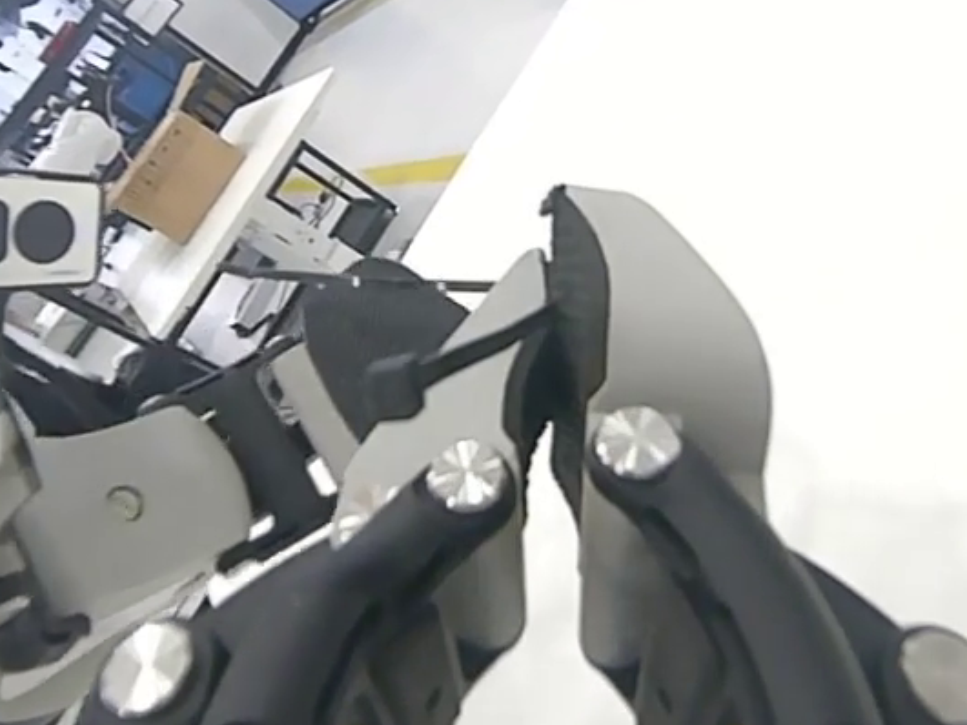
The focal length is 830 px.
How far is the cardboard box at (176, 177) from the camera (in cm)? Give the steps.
Physical size ≈ 22.5 cm
Edges: (146, 223), (208, 129)
Size in the image = √((208 − 146)² + (223 − 129)²) = 113 px
Distance = focal length × physical size ÷ size in the image = 830 × 22.5 ÷ 113 = 165.3 cm
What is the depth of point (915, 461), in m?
0.26
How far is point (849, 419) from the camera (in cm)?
28.2
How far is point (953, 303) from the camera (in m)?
0.28
